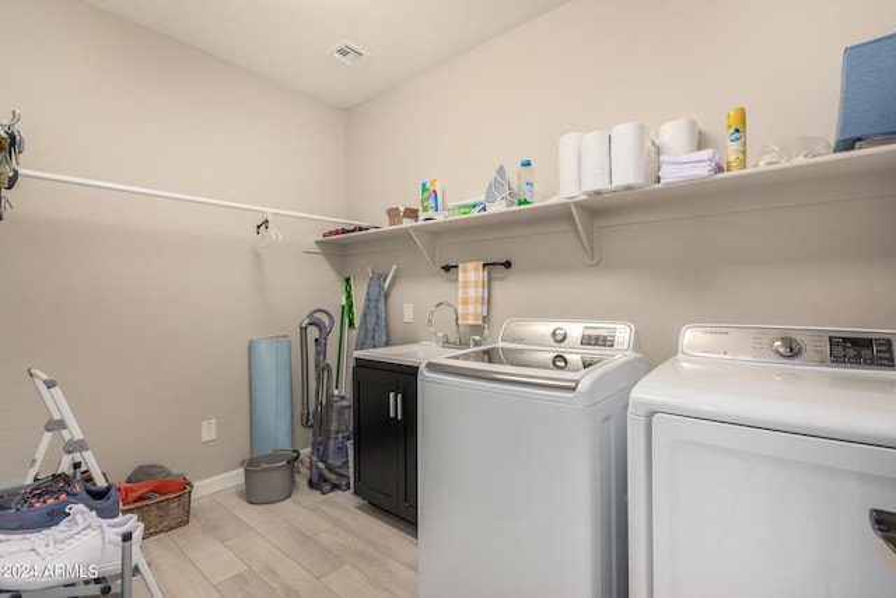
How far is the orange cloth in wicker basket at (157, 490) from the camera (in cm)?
211.3
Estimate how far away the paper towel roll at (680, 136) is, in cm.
161.7
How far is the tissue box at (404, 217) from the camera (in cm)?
260.0
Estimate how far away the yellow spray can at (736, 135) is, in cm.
145.2
